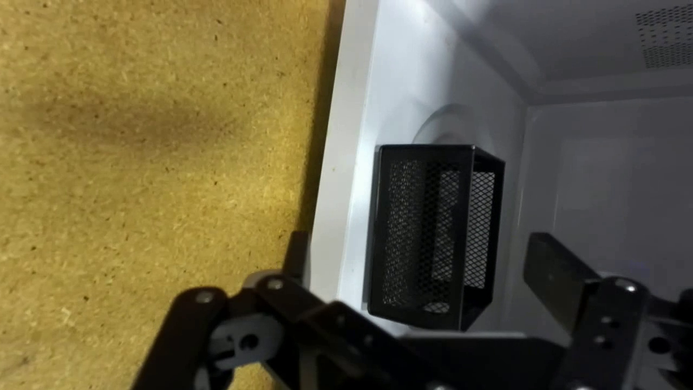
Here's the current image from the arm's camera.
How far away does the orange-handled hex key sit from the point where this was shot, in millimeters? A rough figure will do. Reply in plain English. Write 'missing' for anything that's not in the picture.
missing
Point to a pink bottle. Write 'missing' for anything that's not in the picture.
missing
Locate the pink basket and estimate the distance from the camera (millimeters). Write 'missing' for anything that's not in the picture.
missing
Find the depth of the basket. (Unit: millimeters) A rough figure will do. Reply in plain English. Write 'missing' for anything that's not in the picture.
The scene depth at the basket is 254 millimeters.
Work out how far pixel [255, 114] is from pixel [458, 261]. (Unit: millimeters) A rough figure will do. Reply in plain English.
The 3D distance between pixel [255, 114] and pixel [458, 261] comes to 156 millimeters.
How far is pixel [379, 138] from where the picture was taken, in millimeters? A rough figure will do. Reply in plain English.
In this image, the depth of pixel [379, 138] is roughly 268 millimeters.
